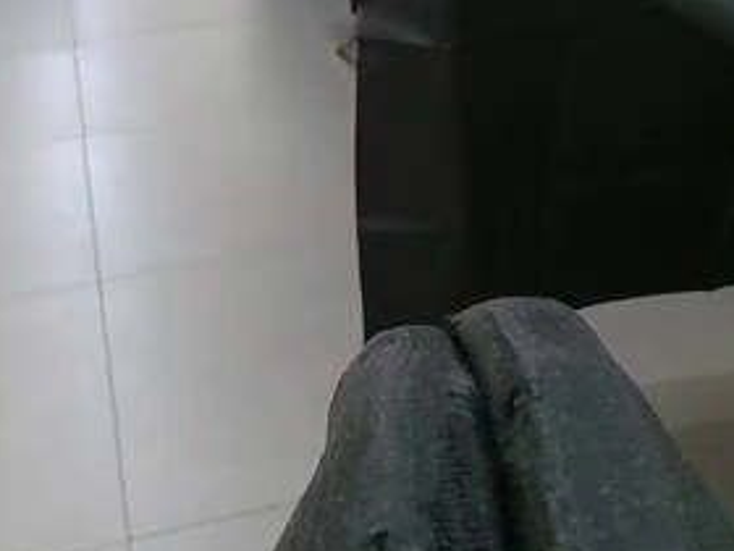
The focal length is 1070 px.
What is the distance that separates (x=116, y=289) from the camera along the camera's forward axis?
151.1cm

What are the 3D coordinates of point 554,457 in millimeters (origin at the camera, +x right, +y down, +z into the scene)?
(12, 12, 70)

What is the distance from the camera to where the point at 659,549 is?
0.067 m

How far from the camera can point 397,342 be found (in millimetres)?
98

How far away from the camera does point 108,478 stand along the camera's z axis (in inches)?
47.38

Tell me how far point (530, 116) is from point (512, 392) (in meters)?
0.832

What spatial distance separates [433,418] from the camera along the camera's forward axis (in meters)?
0.074

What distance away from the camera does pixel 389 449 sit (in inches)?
2.85

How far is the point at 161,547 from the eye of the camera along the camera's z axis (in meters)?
1.119

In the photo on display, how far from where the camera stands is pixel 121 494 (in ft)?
3.882

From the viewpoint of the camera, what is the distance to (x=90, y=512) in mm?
1163

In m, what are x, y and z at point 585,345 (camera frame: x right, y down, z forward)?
(0.020, 0.006, 0.096)

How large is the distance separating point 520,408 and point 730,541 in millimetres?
16

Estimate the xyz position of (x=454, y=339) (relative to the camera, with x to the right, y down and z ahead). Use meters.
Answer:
(0.007, 0.005, 0.090)
